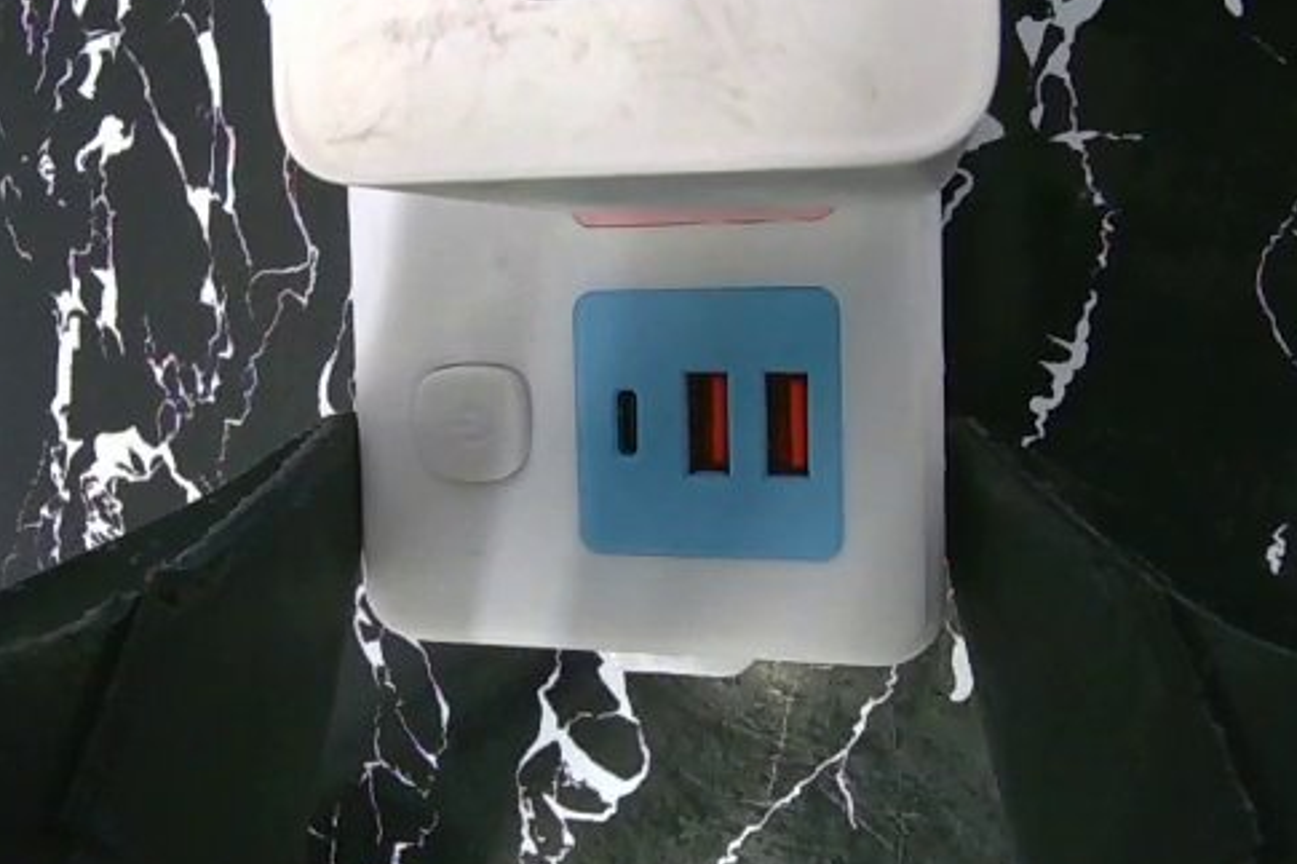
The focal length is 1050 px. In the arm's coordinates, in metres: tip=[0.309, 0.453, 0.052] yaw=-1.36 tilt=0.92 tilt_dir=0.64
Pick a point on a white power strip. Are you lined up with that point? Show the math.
White power strip: pixel (488, 547)
Where the gripper would land if lowered straight down: (656, 447)
Error right in the picture ≈ -0.009 m
Error up in the picture ≈ -0.007 m
Picture right, in the arm's axes = (cos(yaw), sin(yaw)) = (cos(-1.36), sin(-1.36)) = (0.209, -0.978)
Picture up, in the arm's axes = (-sin(yaw), cos(yaw)) = (0.978, 0.209)
Move = error right * picture right + error up * picture up = -0.009 * (0.209, -0.978) + (-0.007) * (0.978, 0.209) = (-0.009, 0.007) m
Goal = tip + move = (0.309, 0.453) + (-0.009, 0.007) = (0.300, 0.460) m
Distance to move = sqrt((-0.009)^2 + 0.007^2) = 0.011 m
Lined up (within 0.02 m)? 0.011 < 0.02, so yes
